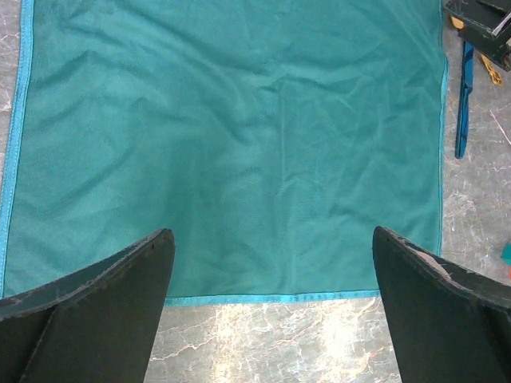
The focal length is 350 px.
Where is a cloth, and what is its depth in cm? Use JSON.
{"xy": [235, 144], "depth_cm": 34.8}
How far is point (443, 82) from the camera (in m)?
0.477
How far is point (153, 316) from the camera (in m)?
0.124
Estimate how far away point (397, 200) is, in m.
0.430
